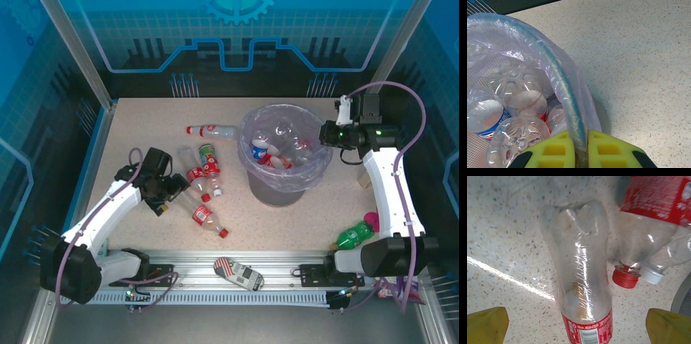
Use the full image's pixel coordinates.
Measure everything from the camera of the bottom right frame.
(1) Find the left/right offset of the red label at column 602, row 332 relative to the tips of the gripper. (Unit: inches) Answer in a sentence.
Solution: The lateral offset of the red label at column 602, row 332 from the gripper fingertips is 1.2 in to the right.
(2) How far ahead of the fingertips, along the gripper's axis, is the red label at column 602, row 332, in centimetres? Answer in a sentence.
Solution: Moving straight along its axis, the tool tip reaches the level of the red label at column 602, row 332 after 5.1 cm.
